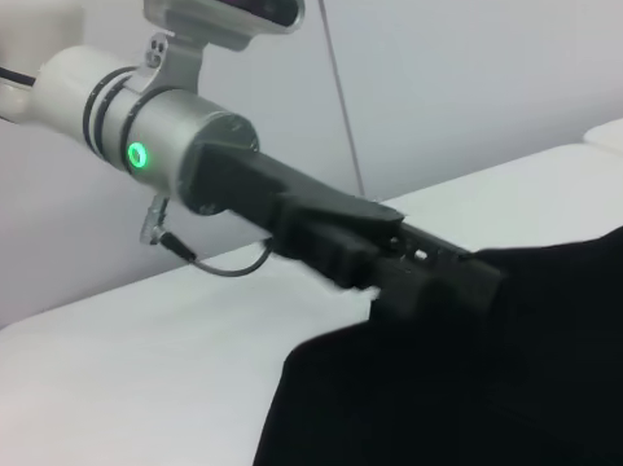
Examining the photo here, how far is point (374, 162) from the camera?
82.7 centimetres

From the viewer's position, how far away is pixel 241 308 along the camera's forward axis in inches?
25.03

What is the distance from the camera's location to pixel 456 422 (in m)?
0.438

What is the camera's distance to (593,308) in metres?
0.505

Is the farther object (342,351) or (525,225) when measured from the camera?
(525,225)

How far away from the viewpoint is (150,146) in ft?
1.432

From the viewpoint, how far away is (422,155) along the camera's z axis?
2.737 ft

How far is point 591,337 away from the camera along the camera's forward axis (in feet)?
1.572

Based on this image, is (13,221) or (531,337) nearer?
(531,337)

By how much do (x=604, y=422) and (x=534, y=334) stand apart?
0.092 meters

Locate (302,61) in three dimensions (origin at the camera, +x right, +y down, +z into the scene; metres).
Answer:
(-0.009, -0.170, 0.772)

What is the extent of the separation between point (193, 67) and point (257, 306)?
0.229 m

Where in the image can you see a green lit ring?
(137, 155)

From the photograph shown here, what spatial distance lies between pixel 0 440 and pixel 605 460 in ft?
1.273

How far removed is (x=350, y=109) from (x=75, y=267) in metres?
0.318

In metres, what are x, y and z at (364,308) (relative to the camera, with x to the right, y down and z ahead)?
(0.040, 0.057, 0.588)

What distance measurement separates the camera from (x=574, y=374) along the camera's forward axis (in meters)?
0.451

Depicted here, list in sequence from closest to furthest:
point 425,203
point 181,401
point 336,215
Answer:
point 336,215, point 181,401, point 425,203
